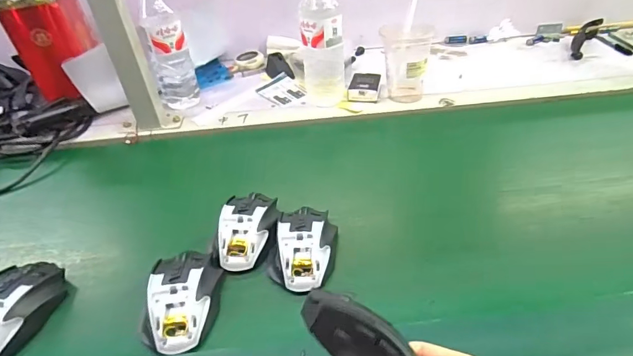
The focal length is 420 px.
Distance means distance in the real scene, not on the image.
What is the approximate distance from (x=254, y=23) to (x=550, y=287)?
2.406ft

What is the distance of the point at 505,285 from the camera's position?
471 mm

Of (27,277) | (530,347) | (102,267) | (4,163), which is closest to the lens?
(530,347)

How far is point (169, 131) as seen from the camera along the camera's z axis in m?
0.72

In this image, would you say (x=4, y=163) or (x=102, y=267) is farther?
(x=4, y=163)

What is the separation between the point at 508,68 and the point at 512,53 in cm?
7.6

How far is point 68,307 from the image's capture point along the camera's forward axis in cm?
47.9

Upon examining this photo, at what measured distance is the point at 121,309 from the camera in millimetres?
471

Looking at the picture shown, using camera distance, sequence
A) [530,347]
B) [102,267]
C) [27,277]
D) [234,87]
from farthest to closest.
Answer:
[234,87] → [102,267] → [27,277] → [530,347]

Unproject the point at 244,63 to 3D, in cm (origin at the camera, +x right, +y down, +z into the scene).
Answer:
(-14.7, -23.7, 88.9)

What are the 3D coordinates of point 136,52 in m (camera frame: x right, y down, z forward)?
(-0.268, -0.190, 0.656)

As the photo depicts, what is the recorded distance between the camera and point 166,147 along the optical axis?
0.87 metres

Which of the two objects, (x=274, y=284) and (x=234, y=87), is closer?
(x=274, y=284)

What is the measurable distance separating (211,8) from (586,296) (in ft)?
2.60

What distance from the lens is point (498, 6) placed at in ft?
2.90

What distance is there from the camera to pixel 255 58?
0.89 m

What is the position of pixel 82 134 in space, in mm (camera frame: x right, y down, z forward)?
(-386, -73, 735)

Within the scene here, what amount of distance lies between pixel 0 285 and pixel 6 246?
120 millimetres

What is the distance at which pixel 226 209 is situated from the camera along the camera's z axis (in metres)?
0.51

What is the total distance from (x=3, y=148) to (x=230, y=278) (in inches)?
18.44

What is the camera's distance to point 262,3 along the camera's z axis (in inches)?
34.35

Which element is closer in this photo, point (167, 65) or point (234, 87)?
point (167, 65)

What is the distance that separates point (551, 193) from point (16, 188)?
2.480ft
